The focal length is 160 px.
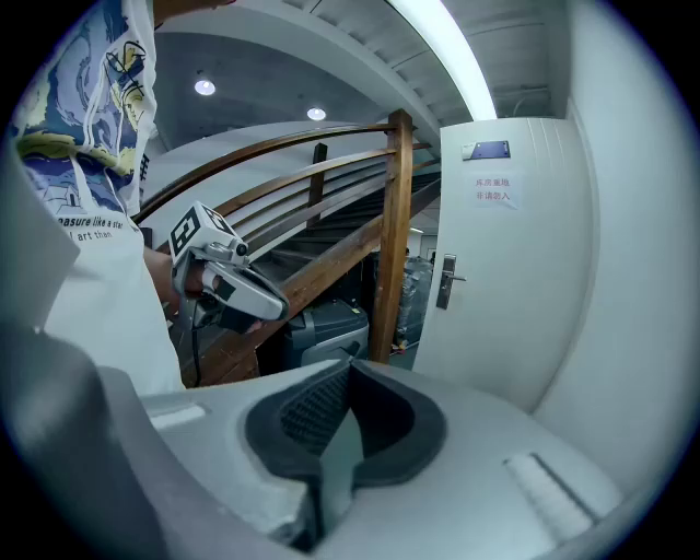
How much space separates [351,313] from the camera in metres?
1.027

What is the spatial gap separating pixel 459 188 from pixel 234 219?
1.966 meters

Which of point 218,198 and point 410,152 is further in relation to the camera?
point 218,198

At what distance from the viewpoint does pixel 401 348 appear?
1649 mm

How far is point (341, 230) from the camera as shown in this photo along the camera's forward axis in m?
1.385

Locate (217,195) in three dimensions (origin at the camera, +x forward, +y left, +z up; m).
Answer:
(1.293, 1.355, 0.845)

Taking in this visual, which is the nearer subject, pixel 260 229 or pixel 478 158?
pixel 478 158

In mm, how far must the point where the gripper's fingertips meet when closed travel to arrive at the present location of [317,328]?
778

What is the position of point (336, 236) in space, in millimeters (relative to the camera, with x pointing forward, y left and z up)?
(1317, 121, 342)

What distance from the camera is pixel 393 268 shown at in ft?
3.812

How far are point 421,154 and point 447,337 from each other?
1.898 m

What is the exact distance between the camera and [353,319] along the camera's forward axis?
961 millimetres

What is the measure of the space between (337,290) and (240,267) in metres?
1.396

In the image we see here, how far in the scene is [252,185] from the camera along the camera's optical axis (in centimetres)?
150.8

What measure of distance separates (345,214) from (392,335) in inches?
52.96

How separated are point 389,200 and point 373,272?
707mm

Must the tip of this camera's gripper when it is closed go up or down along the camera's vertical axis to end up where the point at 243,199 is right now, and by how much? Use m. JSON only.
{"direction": "up", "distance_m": 0.351}

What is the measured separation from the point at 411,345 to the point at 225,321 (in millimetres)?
1999

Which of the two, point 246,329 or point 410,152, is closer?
point 246,329

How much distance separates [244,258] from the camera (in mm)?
209

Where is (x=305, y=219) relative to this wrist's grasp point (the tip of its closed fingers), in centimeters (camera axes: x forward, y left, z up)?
(59.7, 19.7, 32.0)

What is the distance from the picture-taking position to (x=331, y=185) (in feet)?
7.209

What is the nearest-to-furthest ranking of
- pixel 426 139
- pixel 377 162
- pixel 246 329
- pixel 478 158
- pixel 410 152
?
pixel 246 329
pixel 478 158
pixel 410 152
pixel 426 139
pixel 377 162

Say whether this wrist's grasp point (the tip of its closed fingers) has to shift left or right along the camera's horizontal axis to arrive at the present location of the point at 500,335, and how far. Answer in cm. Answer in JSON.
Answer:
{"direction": "right", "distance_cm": 79.1}

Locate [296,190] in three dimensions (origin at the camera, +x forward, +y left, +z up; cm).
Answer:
(187.3, 67.9, 110.2)

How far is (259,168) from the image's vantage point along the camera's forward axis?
59.81 inches

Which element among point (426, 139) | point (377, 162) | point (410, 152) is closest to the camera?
point (410, 152)
